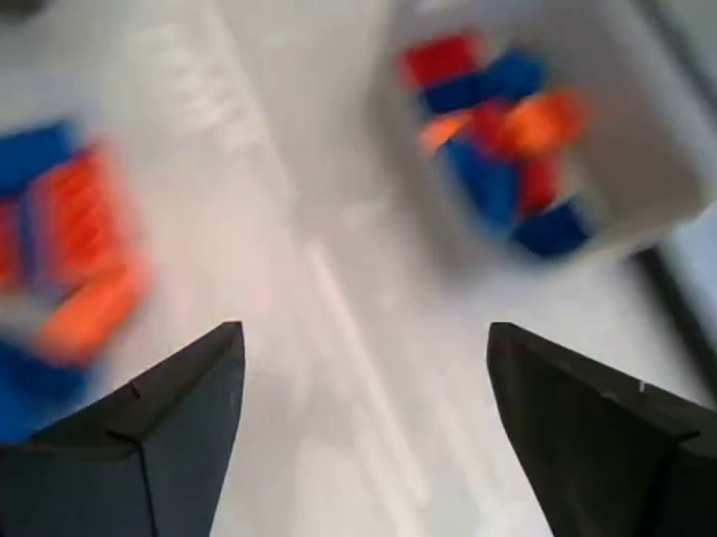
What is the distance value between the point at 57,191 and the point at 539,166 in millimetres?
295

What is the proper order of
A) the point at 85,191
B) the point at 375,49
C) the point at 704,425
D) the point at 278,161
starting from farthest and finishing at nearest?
the point at 375,49 → the point at 278,161 → the point at 85,191 → the point at 704,425

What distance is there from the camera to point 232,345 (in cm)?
9.1

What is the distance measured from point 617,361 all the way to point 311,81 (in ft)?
0.952

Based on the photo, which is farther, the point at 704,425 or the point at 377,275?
the point at 377,275

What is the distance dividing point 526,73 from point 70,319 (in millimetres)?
338

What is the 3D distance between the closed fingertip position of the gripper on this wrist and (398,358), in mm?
208

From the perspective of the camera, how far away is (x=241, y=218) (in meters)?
0.317

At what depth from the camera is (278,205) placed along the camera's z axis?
12.75 inches

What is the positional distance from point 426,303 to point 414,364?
41 millimetres

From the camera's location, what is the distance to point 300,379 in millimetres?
298

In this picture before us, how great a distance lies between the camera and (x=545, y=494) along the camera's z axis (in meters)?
0.088

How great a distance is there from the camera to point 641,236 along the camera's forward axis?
0.301 meters

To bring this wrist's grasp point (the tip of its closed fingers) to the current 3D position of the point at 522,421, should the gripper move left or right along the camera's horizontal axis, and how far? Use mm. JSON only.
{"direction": "right", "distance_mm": 30}

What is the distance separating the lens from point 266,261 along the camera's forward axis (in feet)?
1.025

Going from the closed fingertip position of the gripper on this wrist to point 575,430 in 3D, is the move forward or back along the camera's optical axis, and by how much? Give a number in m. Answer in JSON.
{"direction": "back", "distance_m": 0.031}

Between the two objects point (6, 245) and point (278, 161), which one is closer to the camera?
point (6, 245)

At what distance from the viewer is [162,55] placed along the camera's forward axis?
336 millimetres

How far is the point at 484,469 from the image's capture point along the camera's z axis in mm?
306

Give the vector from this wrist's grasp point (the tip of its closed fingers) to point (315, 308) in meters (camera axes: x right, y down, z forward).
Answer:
(-0.029, 0.007, 0.202)

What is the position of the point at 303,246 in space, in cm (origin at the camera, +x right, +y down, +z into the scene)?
(-3.7, -1.4, 32.0)

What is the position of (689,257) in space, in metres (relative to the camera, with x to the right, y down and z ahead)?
(0.262, -0.009, 0.407)

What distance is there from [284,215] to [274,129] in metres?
0.066

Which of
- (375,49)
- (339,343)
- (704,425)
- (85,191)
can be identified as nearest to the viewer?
(704,425)

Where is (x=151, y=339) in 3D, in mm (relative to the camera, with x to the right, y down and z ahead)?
(-127, 43, 286)

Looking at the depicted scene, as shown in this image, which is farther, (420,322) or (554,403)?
(420,322)

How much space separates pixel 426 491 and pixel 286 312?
13.8 centimetres
